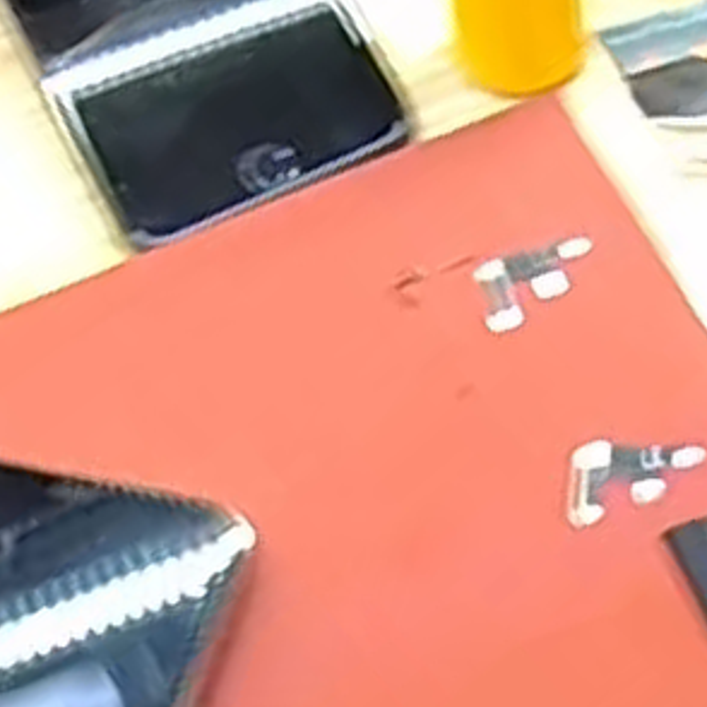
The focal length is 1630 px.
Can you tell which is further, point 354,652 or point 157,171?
point 157,171

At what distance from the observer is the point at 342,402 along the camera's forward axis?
1.154 feet

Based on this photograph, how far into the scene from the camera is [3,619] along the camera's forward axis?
1.062 ft

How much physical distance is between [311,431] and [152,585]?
47 millimetres

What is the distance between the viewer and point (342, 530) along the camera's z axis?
1.099 feet

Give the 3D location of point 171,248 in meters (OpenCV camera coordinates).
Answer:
(-0.042, -0.024, 0.382)

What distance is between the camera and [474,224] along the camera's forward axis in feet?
1.236

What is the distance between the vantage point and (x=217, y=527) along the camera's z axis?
335mm

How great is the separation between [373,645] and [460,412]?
0.056 metres

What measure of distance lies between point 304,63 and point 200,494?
0.388ft

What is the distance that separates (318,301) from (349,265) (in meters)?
0.013

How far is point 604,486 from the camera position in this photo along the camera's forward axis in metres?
0.334

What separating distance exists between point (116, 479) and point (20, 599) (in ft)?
0.103

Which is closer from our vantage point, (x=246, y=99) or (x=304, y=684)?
(x=304, y=684)

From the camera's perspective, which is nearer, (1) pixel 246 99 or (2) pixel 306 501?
(2) pixel 306 501

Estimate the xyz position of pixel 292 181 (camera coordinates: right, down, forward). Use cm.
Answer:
(-1.4, -4.1, 39.0)

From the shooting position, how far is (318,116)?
39.6 cm

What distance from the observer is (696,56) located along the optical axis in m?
0.402

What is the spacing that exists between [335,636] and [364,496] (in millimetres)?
31

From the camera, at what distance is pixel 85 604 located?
0.326 metres

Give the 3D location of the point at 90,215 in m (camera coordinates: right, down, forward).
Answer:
(-0.063, -0.033, 0.396)
